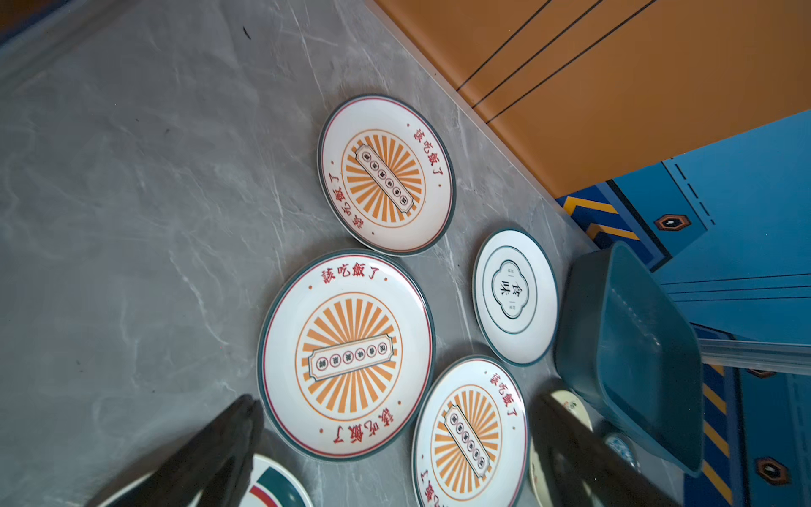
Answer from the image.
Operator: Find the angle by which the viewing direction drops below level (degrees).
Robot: About 57°
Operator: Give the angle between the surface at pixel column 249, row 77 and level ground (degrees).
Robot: About 0°
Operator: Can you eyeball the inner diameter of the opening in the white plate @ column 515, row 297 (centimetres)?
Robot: About 15.8 centimetres
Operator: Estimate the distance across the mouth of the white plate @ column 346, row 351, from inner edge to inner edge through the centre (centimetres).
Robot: About 16.5 centimetres
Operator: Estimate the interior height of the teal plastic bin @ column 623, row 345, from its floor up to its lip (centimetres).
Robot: About 6.6 centimetres
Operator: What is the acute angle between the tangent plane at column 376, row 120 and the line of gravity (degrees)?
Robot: About 70°
